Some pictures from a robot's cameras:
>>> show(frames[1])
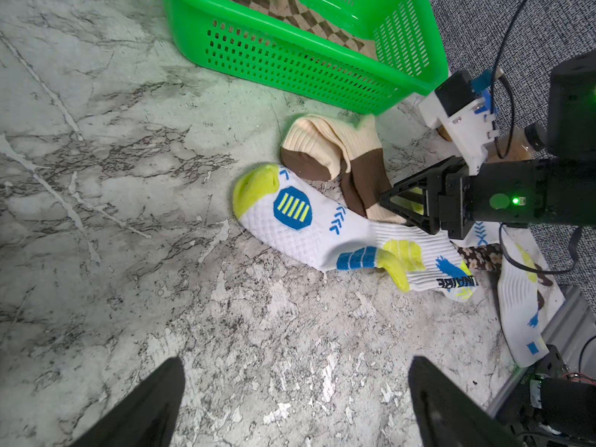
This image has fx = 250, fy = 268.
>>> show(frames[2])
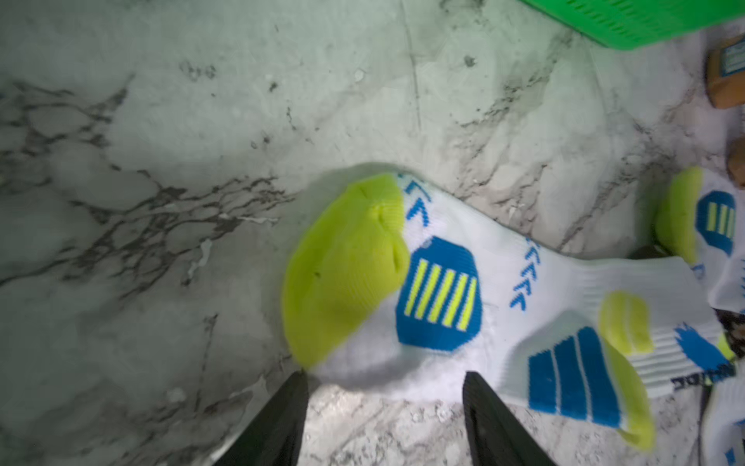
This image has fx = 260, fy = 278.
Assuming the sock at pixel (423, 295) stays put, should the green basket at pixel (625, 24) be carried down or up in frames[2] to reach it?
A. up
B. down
B. down

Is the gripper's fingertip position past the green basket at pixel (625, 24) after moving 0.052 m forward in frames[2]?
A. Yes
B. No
B. No

